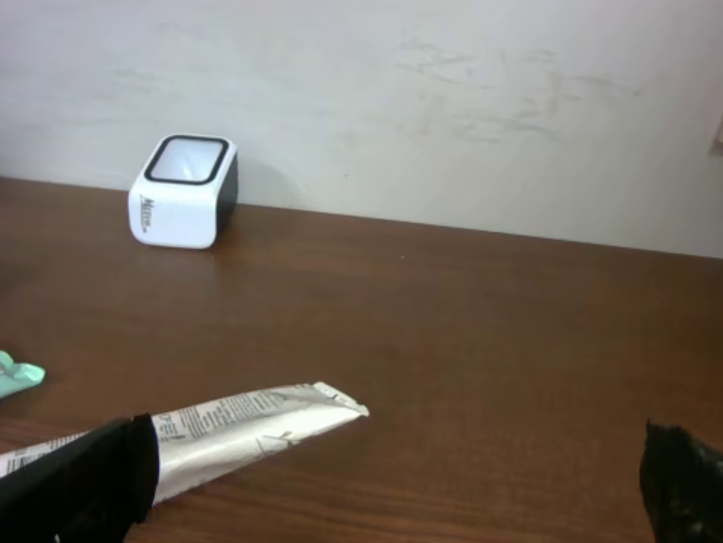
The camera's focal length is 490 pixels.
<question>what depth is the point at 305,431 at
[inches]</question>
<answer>approximately 10.8 in</answer>
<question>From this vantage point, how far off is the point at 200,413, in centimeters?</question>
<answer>approximately 29.0 cm</answer>
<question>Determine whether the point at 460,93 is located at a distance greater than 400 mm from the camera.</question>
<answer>yes</answer>
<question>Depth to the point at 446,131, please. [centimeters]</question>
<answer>approximately 57.3 cm</answer>
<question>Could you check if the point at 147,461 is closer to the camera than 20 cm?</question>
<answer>yes</answer>
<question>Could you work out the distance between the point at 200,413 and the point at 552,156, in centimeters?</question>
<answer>approximately 47.7 cm</answer>
